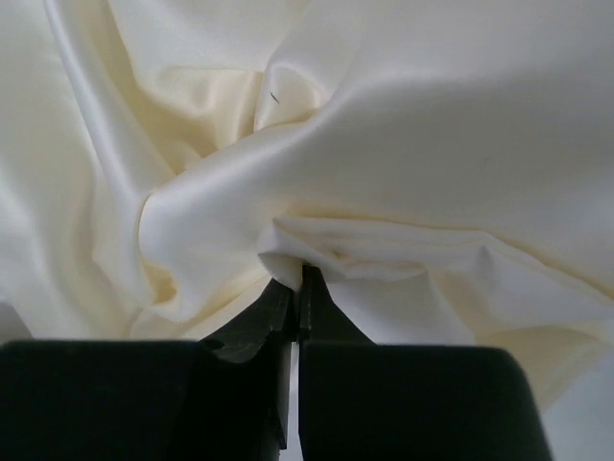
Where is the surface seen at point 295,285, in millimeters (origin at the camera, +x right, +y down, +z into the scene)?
(-6, 19, 121)

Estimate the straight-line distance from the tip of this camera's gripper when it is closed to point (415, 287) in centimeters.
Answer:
4.6

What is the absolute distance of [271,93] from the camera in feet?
0.44

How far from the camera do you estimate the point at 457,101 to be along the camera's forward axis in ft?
0.40

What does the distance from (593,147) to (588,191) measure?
16mm

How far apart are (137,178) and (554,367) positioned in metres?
0.19

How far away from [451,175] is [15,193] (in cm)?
21.0

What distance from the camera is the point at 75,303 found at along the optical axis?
21.0 cm

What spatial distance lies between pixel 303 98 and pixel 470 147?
0.06m

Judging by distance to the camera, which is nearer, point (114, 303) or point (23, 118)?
point (23, 118)

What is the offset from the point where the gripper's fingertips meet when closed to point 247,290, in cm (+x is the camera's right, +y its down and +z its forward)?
(-2.5, 0.9, 2.0)

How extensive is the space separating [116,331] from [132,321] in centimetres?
1.3

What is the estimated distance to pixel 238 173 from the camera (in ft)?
0.46

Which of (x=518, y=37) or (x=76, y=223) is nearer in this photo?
(x=518, y=37)

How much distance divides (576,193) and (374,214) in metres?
0.07

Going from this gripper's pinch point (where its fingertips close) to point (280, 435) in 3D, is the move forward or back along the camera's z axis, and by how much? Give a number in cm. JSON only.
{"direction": "back", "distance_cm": 7.0}

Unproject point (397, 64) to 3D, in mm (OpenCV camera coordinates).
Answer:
(26, -52, 119)

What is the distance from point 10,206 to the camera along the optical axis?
193 millimetres

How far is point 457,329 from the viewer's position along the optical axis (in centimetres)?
15.8

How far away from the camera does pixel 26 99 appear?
0.18 m

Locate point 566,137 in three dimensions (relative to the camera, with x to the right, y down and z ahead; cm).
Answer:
(8.5, -3.0, 12.6)

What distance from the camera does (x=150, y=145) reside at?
0.15 meters

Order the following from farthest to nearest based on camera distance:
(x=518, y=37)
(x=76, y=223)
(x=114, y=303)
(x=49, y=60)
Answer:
(x=114, y=303), (x=76, y=223), (x=49, y=60), (x=518, y=37)

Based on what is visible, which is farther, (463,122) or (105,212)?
(105,212)

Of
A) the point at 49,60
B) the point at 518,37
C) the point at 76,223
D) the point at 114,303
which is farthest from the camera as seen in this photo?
the point at 114,303

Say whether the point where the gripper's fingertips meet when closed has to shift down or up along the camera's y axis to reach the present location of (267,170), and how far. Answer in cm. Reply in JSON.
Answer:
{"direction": "up", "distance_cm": 4.0}

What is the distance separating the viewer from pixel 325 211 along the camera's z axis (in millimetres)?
146
